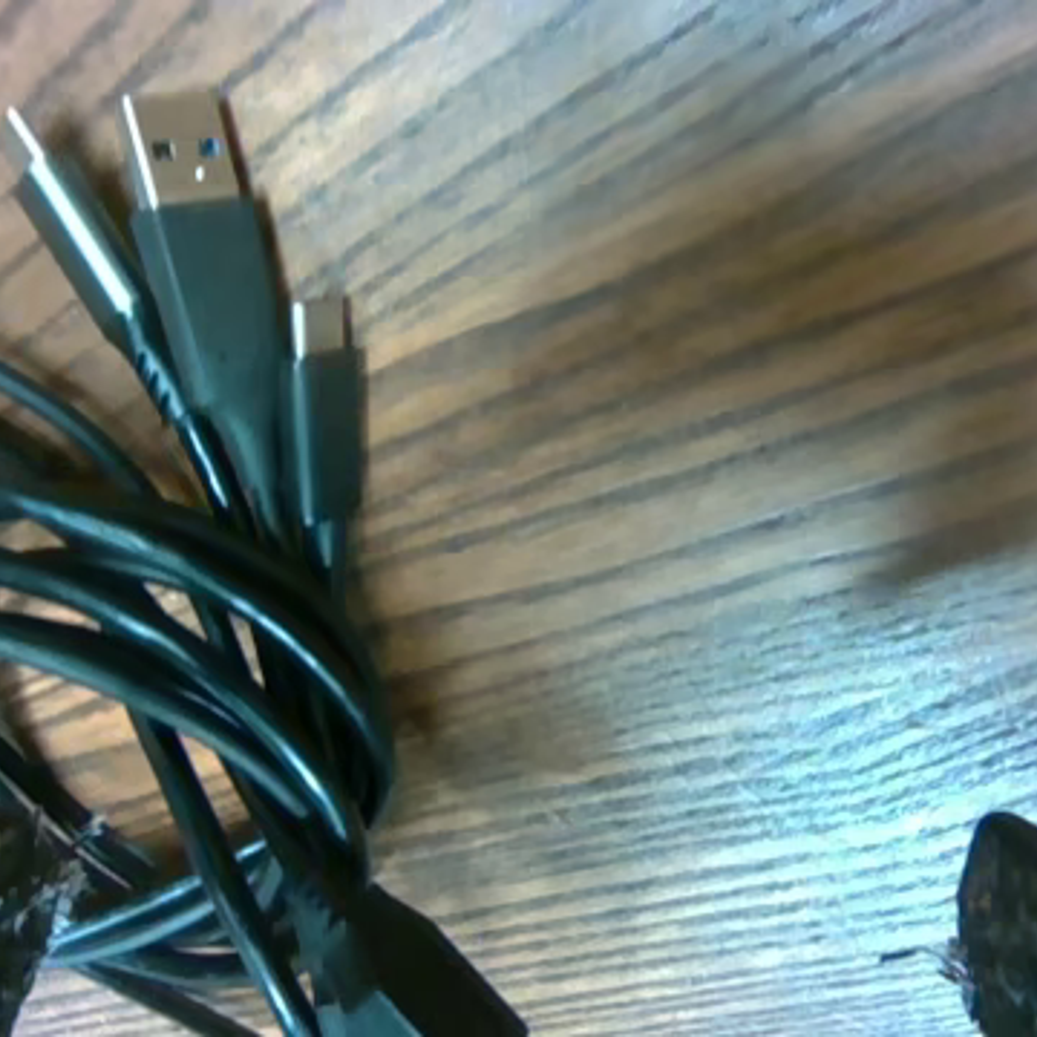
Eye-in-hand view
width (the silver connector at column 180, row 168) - 1.2cm
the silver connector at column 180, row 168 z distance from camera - 11.6cm
